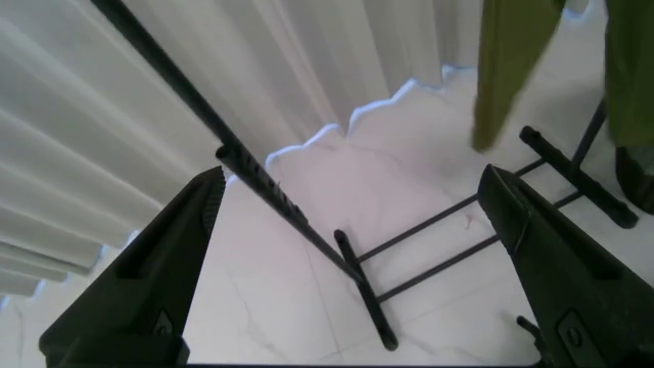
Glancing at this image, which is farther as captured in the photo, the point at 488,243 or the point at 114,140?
the point at 114,140

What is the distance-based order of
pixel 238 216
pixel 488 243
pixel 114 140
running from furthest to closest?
1. pixel 238 216
2. pixel 114 140
3. pixel 488 243

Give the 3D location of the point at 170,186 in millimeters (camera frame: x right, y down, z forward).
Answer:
(-643, -1, 1387)

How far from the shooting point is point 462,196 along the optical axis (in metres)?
1.090

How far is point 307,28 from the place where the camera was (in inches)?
41.29

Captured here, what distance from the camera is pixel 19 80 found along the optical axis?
2.962 feet

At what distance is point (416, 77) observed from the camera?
134.7 cm

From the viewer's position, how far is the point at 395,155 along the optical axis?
1.261m

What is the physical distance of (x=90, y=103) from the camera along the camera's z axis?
102.9 centimetres

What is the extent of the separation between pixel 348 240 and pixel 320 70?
0.607 m

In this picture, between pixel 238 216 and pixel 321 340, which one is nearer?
pixel 321 340

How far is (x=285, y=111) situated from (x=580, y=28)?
1183 millimetres

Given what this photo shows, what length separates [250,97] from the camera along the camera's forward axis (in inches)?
46.78

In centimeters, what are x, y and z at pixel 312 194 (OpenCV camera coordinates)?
(-4.7, 3.1, 130.6)

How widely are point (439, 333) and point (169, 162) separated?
44.46 inches

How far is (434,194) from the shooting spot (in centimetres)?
112.9

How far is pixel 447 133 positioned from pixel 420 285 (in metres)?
0.571

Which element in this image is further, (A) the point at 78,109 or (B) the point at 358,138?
(B) the point at 358,138

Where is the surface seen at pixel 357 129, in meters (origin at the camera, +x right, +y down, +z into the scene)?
(0.138, -0.240, 1.391)

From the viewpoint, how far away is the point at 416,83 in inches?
54.35

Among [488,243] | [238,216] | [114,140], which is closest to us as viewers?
[488,243]

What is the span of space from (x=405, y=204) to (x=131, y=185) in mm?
1012

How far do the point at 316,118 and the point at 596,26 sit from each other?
3.665 ft
